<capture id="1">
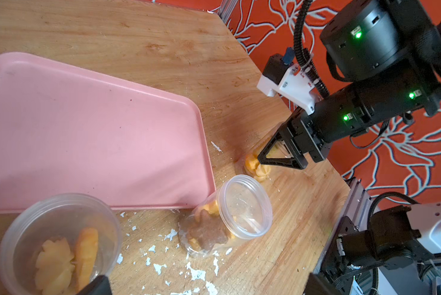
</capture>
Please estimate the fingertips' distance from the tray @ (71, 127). 288 millimeters
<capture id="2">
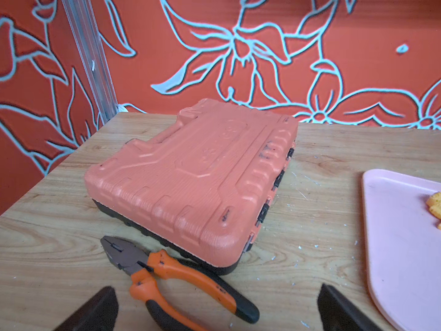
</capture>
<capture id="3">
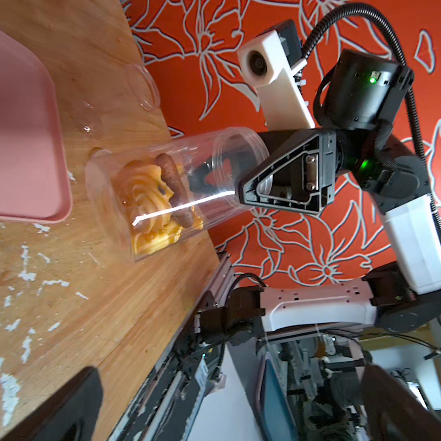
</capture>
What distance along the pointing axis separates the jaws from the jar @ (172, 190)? 104 millimeters
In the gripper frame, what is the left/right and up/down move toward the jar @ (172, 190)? 36 millimeters to the left, then 30 millimeters up
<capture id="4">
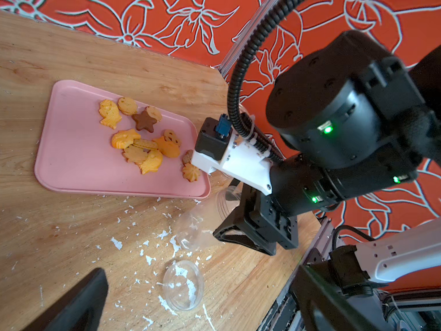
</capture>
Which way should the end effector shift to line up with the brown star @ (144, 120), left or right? Left
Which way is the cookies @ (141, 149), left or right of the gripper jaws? Left
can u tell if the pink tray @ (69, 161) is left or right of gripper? Left
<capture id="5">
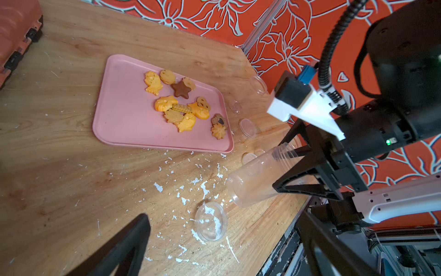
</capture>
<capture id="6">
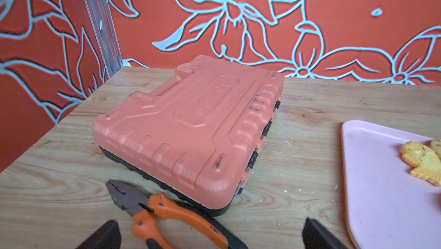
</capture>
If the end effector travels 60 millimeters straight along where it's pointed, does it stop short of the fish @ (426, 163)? Yes
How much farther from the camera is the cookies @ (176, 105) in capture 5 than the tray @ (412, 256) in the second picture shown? 162 millimeters
